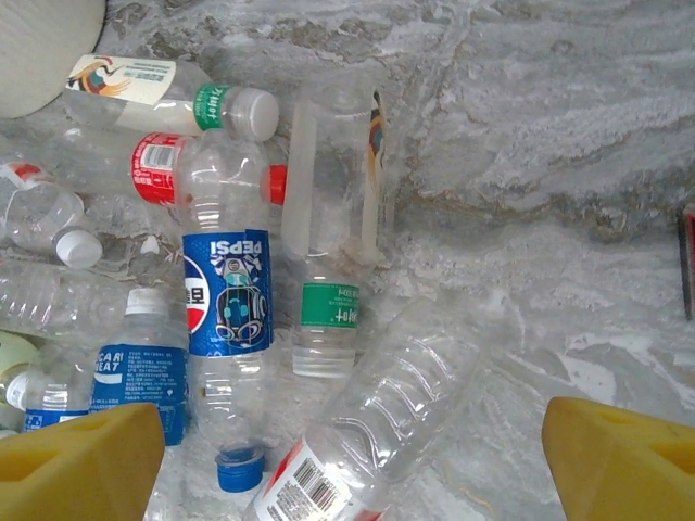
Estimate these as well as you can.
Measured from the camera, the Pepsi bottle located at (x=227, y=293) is 26.1cm away.
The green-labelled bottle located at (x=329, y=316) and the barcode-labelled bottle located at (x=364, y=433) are 7.1cm apart.
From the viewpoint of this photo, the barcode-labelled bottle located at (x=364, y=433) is 24.0cm away.
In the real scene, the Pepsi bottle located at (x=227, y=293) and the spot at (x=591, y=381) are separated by 22.5cm, point to point.
